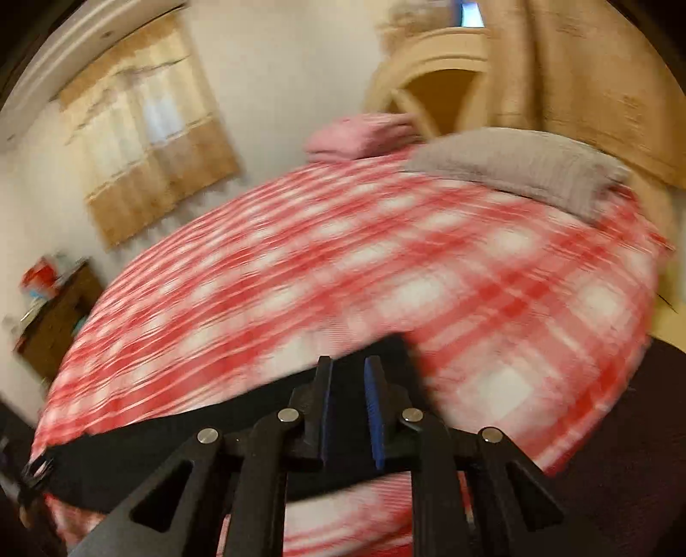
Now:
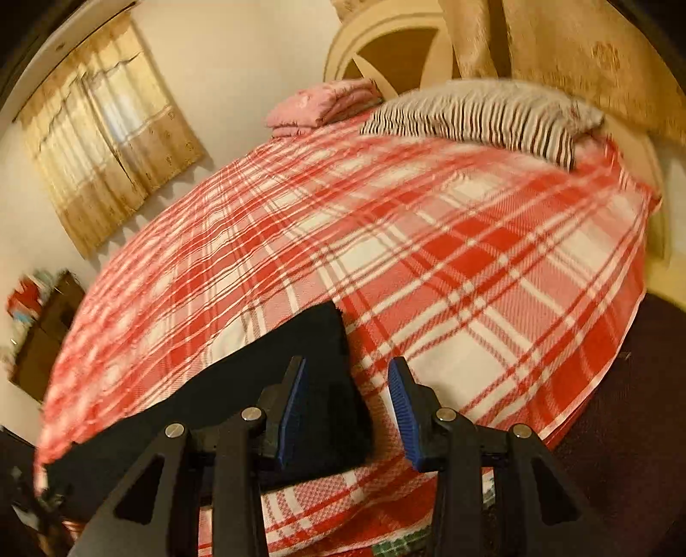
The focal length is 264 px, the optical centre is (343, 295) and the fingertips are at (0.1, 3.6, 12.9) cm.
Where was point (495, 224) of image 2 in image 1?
[529, 275]
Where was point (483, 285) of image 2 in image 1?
[518, 325]
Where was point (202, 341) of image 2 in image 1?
[256, 352]
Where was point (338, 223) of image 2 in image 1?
[389, 260]
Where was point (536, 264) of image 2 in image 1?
[561, 310]
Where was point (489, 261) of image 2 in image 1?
[524, 306]
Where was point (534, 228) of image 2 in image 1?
[562, 280]
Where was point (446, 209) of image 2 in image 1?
[488, 257]
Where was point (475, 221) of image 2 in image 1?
[512, 271]
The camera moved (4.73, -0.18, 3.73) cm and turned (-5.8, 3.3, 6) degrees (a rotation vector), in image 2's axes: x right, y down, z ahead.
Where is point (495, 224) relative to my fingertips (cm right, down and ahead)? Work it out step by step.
Match in image 1: (529, 275)
Lens distortion: too large to triangulate
Depth by eye ≈ 21.1 cm
Right of the camera ≈ 14.2 cm
Down from the camera ≈ -6.6 cm
Offset = (right, down, depth) - fingertips = (14.2, -6.6, 21.1) - (0.1, 3.6, 12.9) = (14.1, -10.2, 8.2) cm
If I closed now, would that point be between the fingertips? no
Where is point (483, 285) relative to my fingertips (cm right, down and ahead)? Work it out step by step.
Match in image 1: (518, 325)
Lens distortion: too large to triangulate
Depth by eye ≈ 17.1 cm
Right of the camera ≈ 10.1 cm
Down from the camera ≈ -0.7 cm
Offset = (right, down, depth) - fingertips = (10.1, -0.7, 17.1) - (0.1, 3.6, 12.9) = (10.0, -4.3, 4.2) cm
If I closed now, would that point be between the fingertips? no
